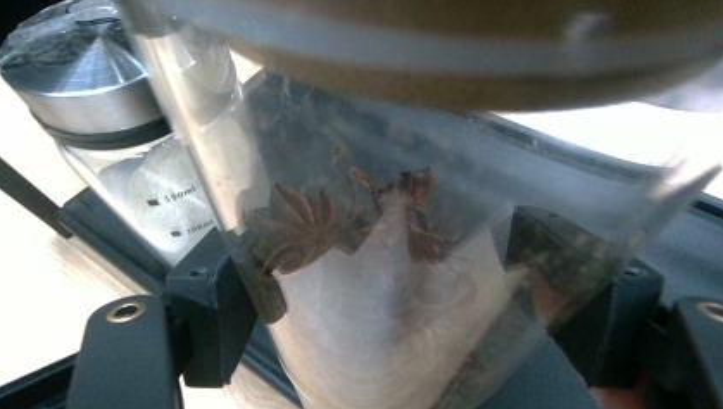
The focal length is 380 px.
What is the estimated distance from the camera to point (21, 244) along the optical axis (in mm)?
205

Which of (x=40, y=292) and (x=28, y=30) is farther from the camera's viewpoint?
(x=40, y=292)

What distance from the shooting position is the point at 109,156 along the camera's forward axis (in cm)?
11.6

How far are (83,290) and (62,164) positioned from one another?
0.325ft

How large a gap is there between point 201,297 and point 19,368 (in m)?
0.169

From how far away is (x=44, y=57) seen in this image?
0.349ft

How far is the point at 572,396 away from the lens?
0.152 m

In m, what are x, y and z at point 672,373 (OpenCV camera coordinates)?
(0.052, 0.028, 0.063)

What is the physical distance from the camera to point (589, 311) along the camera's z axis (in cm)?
7.4

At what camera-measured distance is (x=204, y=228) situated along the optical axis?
0.151m

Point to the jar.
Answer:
[385, 249]

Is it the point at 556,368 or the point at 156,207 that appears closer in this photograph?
the point at 156,207

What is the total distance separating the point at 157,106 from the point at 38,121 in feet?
0.119

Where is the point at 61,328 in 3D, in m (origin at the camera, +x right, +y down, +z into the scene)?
(-0.144, 0.060, 0.178)

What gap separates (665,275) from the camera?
0.182m

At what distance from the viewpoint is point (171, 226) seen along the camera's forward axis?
0.146 m

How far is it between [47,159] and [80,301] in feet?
0.374

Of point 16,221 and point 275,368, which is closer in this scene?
point 275,368
